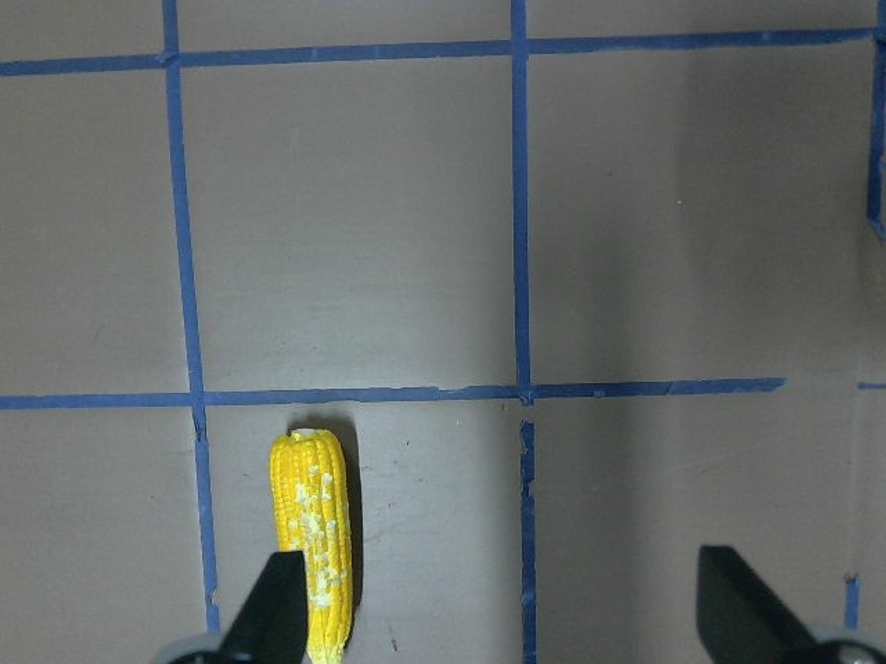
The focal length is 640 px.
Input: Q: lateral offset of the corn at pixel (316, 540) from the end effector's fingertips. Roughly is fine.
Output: Around 10 cm left.
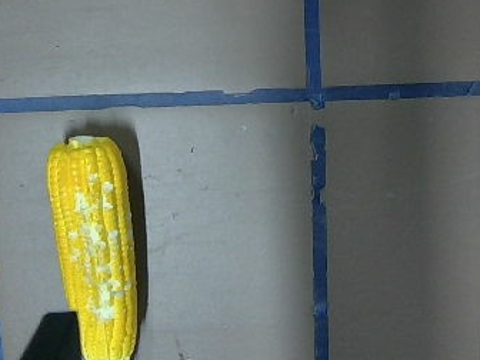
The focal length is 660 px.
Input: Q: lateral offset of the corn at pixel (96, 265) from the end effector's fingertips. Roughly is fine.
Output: Around 9 cm left.
